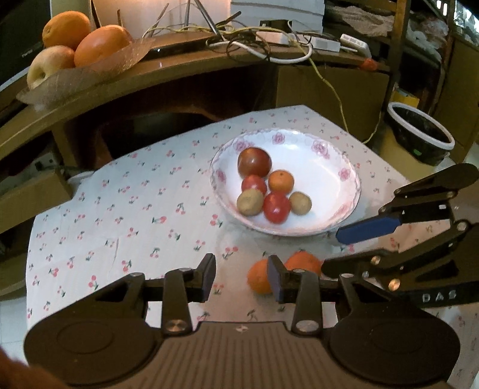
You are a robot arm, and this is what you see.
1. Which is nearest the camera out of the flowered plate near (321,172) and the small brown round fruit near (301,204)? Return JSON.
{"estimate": "small brown round fruit"}
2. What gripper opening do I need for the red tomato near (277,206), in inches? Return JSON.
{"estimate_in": 1.1}
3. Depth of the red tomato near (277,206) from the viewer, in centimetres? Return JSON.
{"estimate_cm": 22.2}
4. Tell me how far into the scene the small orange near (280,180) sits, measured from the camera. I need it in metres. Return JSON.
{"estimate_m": 0.248}
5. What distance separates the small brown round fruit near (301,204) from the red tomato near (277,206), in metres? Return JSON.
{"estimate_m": 0.029}
